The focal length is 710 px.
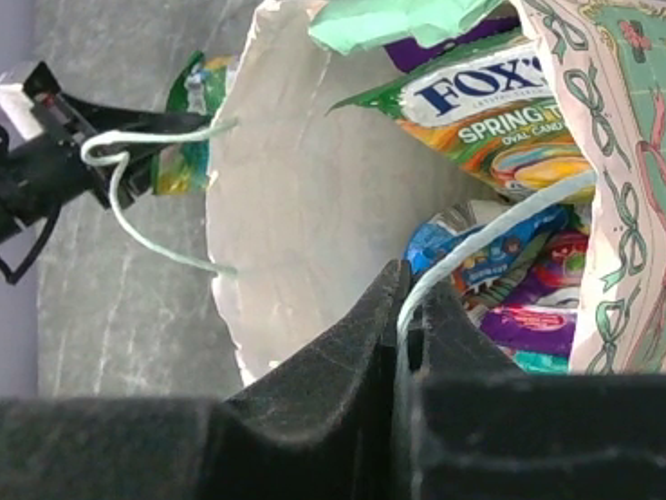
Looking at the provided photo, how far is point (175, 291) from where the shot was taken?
0.739 m

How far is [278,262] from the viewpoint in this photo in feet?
1.161

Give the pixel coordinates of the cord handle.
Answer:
(484, 240)

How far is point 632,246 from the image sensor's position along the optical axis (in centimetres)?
19.0

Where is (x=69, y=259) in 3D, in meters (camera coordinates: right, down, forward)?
(-0.298, 0.008, 0.869)

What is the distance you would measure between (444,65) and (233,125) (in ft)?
0.329

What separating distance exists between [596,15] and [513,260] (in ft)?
0.674

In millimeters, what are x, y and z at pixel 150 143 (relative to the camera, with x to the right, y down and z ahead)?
(-137, -82, 562)

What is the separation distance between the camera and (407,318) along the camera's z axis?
0.122 m

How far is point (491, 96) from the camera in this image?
0.313m

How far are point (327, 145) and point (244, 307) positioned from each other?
9.0 centimetres

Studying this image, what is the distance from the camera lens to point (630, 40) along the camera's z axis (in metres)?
0.215

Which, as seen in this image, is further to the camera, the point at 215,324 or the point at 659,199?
the point at 215,324

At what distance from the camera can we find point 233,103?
32.5 cm

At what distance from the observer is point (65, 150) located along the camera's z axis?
0.563m

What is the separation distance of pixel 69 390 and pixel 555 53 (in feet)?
2.633

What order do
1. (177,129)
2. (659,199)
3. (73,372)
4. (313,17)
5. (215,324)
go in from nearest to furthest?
(659,199)
(313,17)
(177,129)
(215,324)
(73,372)

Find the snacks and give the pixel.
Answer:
[484,103]

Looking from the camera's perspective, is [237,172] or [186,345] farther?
[186,345]
